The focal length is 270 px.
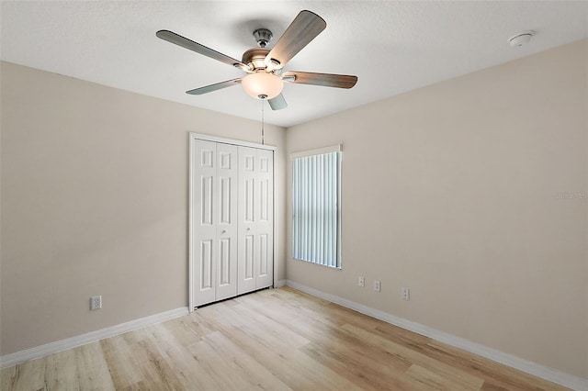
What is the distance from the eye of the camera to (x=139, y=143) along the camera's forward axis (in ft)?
9.81

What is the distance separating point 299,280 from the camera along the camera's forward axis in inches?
164

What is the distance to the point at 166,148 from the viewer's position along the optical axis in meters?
3.19

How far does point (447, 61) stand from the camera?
2295mm

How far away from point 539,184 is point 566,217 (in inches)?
11.7

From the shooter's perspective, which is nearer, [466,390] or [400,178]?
[466,390]

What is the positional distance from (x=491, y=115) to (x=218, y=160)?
9.88ft

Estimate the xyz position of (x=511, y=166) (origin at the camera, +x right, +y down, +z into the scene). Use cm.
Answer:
(182, -24, 228)

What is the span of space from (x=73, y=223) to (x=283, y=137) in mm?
2922

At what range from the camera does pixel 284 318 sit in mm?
3121

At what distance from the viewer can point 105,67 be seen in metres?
2.39

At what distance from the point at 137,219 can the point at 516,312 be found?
12.1 feet

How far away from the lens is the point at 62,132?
2551 mm

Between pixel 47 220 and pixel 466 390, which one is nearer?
pixel 466 390

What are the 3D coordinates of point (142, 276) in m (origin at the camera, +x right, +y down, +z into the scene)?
(-1.66, 0.89, 2.98)

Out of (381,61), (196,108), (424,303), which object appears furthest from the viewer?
(196,108)

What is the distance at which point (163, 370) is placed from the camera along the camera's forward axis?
2.21 meters

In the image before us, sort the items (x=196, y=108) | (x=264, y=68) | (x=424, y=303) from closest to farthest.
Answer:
(x=264, y=68) → (x=424, y=303) → (x=196, y=108)

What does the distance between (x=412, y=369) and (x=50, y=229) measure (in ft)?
11.0

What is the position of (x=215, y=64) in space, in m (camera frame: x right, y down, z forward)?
(-0.68, -1.13, 2.34)

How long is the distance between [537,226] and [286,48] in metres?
2.33

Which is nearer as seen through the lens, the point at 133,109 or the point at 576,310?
the point at 576,310

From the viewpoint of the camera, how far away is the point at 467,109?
2523 mm
